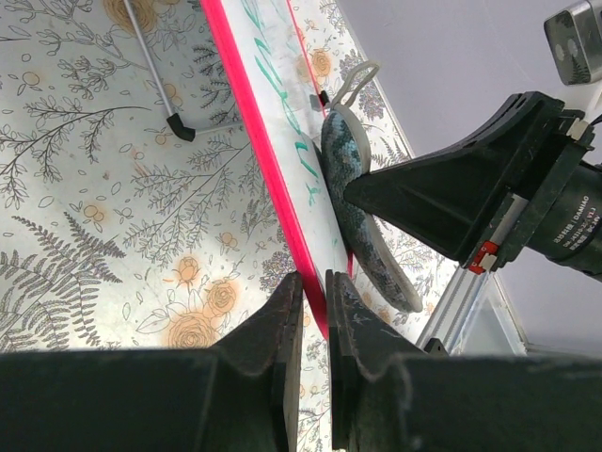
Which of the spot at column 418, row 337 and the spot at column 193, row 354 is at the greater distance from the camera?
[A] the spot at column 418, row 337
[B] the spot at column 193, row 354
A
If I drew a straight line from the spot at column 469, row 66 to the spot at column 416, row 411, how long would it be?
[A] 29 centimetres
[B] 105 centimetres
[C] 56 centimetres
[D] 15 centimetres
C
Estimate depth: the spot at column 420, row 84.
[A] 31 centimetres
[B] 97 centimetres
[C] 172 centimetres
[D] 55 centimetres
D
